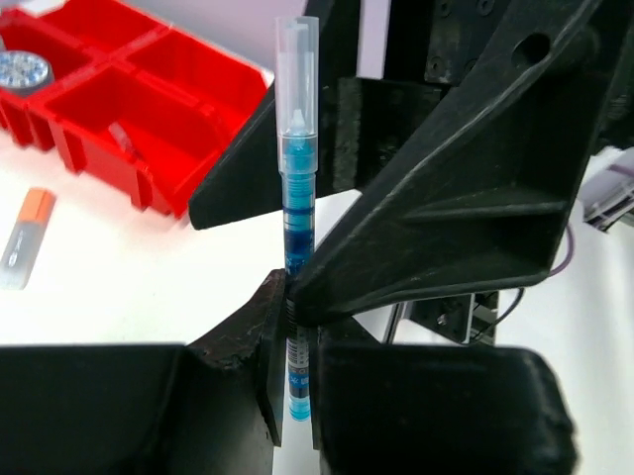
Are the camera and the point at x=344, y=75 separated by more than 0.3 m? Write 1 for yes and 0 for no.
0
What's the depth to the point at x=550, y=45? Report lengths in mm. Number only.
84
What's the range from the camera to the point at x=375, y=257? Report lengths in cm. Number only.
9.6
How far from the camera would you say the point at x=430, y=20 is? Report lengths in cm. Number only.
13.5
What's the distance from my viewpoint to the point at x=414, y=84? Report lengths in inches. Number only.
5.6
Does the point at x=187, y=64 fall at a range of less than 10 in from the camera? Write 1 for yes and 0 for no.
0
